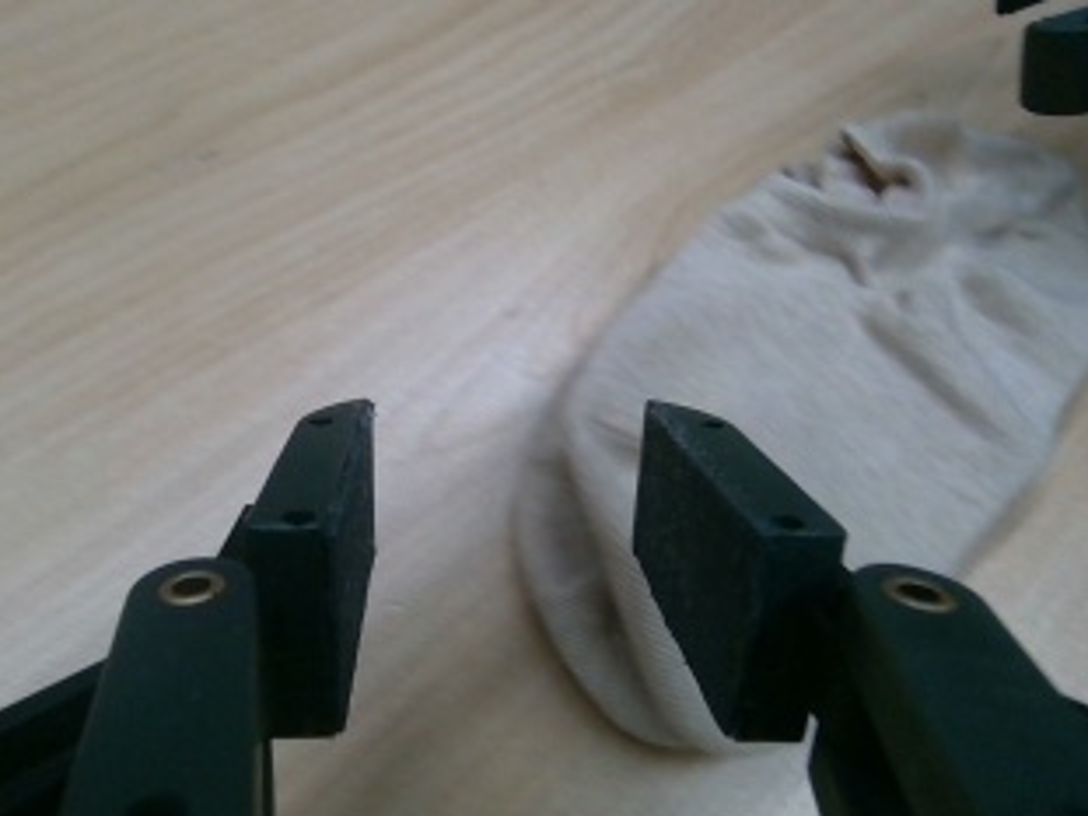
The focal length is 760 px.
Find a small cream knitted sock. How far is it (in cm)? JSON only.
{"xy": [869, 320], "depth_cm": 17.2}
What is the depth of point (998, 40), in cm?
25.3
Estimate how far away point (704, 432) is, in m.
0.092
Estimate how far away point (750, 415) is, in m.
0.159
